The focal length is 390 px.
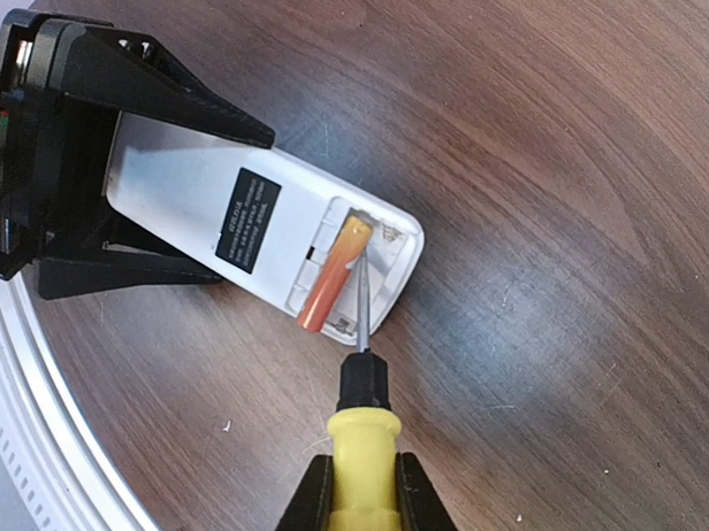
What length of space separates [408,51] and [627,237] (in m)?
0.13

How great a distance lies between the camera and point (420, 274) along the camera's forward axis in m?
0.16

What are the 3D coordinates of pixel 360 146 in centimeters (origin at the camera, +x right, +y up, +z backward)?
(0.3, 5.3, -16.9)

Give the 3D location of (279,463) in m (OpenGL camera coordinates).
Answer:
(-0.034, -0.088, -0.156)

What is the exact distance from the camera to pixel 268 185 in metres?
0.13

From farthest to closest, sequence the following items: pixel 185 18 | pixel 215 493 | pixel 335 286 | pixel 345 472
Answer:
pixel 185 18 → pixel 215 493 → pixel 335 286 → pixel 345 472

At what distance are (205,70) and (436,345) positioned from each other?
7.56 inches

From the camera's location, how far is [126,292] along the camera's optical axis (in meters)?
0.18

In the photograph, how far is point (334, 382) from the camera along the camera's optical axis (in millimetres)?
157

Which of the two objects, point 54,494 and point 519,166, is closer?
point 519,166

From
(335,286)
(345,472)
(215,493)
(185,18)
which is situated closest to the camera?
(345,472)

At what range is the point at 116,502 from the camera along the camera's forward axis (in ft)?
0.56

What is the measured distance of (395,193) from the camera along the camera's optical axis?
0.16 metres

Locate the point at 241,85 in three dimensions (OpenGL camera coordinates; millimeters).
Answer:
(-61, 96, -187)

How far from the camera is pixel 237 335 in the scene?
168 millimetres

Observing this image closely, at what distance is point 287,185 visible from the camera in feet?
0.42

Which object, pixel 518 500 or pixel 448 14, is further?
pixel 448 14

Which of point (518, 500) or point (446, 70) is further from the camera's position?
point (446, 70)

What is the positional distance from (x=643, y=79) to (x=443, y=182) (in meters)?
0.13

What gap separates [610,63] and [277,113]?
0.17 m

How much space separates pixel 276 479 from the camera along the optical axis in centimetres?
15.5

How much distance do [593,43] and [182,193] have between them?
208mm

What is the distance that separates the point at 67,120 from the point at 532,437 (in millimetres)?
211
